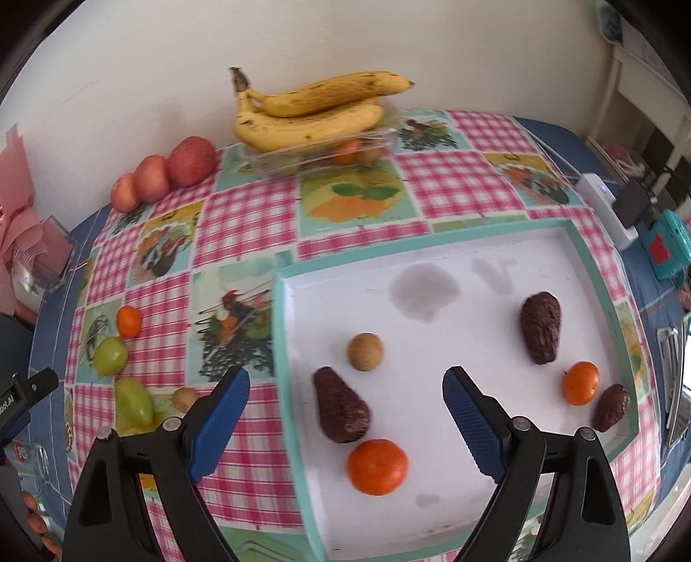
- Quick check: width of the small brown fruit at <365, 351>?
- About 2.5cm.
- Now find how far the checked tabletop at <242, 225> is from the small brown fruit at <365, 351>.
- I get 18.9cm.
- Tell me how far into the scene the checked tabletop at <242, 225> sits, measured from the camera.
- I'd say 26.2cm.
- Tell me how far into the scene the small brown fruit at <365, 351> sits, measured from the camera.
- It's about 17.3cm away.
